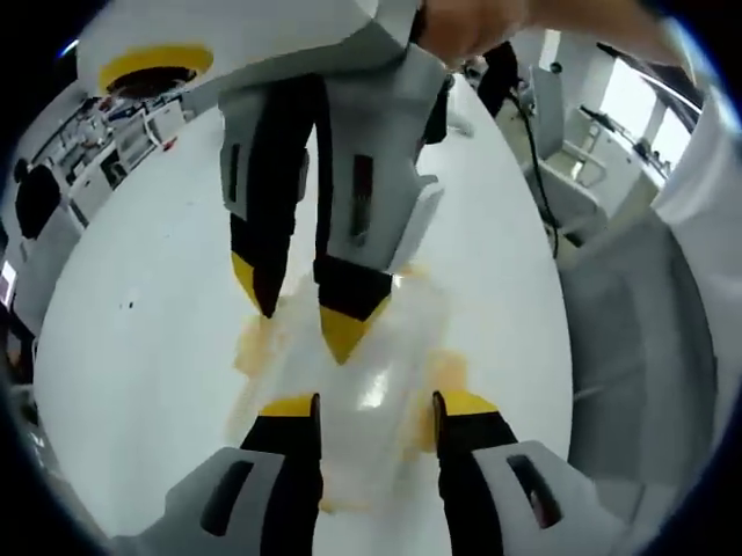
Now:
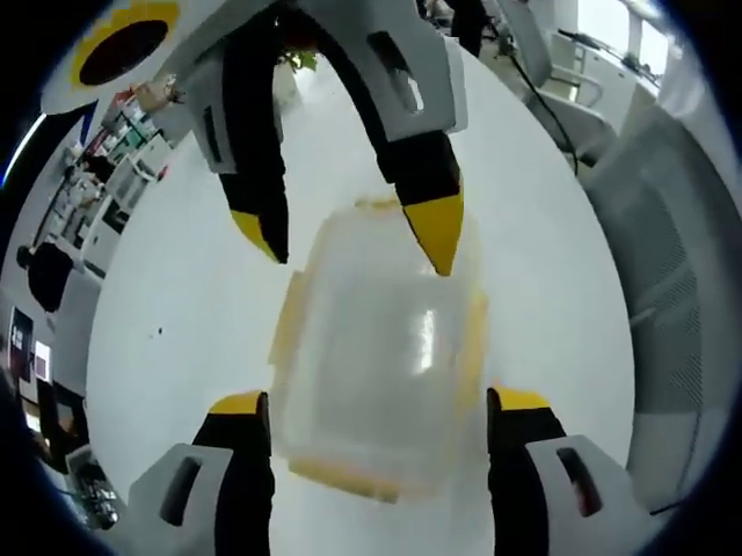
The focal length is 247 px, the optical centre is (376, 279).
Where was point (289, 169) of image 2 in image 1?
hidden
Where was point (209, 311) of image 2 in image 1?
[183, 301]
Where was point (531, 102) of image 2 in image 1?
[530, 177]
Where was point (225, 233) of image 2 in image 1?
[216, 230]
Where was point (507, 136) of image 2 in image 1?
[499, 208]
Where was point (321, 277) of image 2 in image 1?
[297, 302]
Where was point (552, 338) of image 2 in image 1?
[492, 402]
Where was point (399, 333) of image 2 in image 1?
[356, 369]
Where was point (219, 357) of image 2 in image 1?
[184, 348]
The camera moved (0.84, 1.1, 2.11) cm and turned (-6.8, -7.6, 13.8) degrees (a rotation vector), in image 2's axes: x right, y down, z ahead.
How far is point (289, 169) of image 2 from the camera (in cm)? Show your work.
Same point in image 1: hidden, so can't triangulate
Depth by eye ≈ 32.9 cm
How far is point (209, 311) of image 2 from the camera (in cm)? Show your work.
Same point in image 1: (183, 301)
Lens distortion: too large to triangulate
Depth by eye ≈ 25.2 cm
